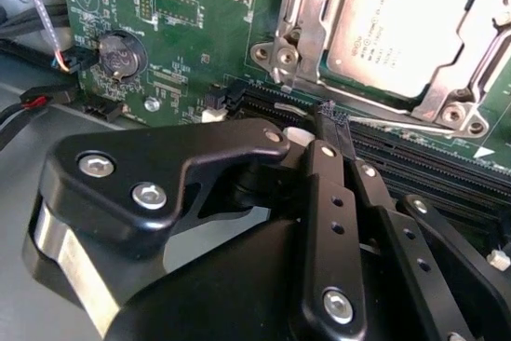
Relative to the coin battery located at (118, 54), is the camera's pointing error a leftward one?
No
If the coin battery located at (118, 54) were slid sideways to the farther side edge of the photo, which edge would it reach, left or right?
Right
